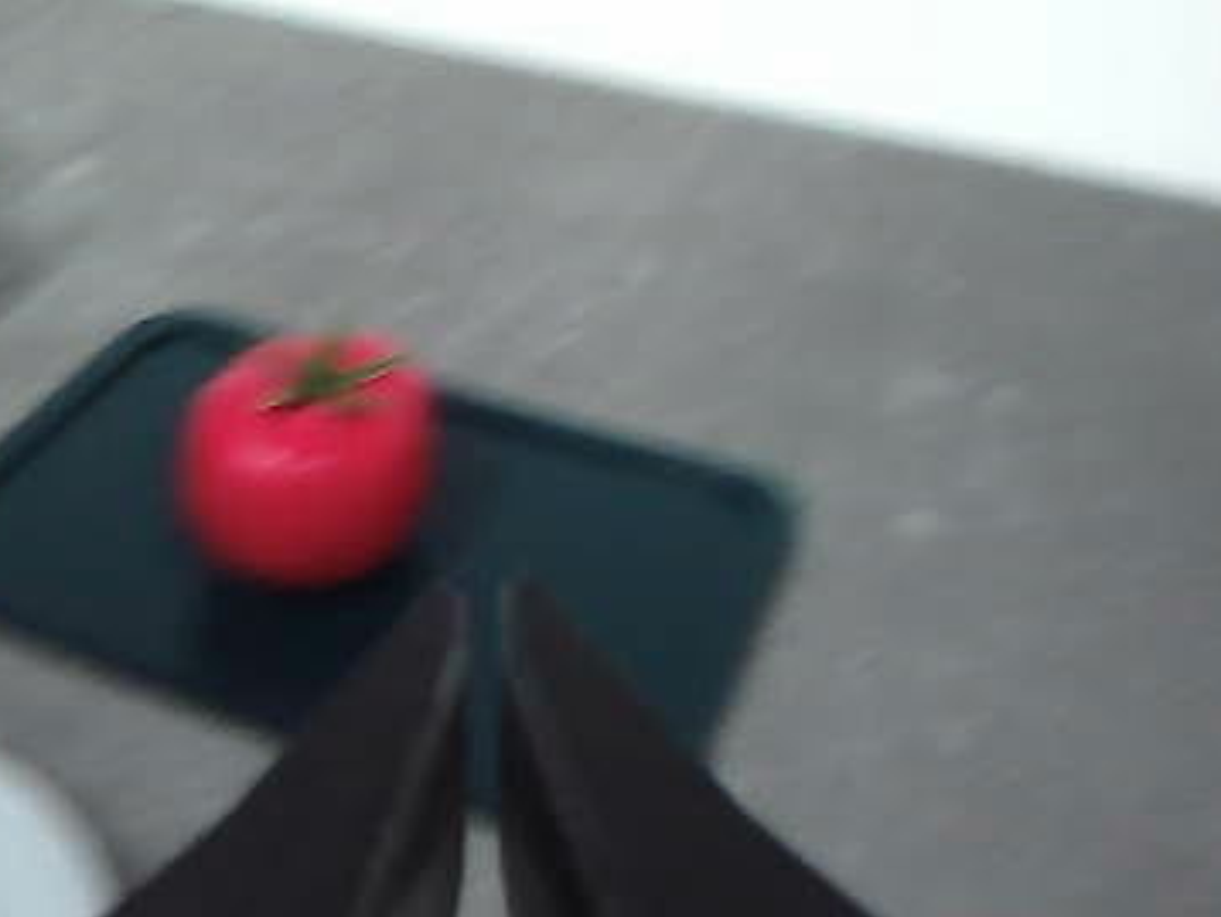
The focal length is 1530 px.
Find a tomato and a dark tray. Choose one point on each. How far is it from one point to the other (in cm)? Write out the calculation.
Tomato: at (305, 441), depth ≈ 45.1 cm
Dark tray: at (56, 540), depth ≈ 50.5 cm
Gap across the image ≈ 9.5 cm
Depth gap = 50.5 − 45.1 = 5.4 cm
Total distance = √(gap across the image² + depth gap²) = √(9.5² + 5.4²) = 10.9 cm
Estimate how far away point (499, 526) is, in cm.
51.2
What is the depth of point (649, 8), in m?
0.774
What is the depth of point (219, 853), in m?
0.082
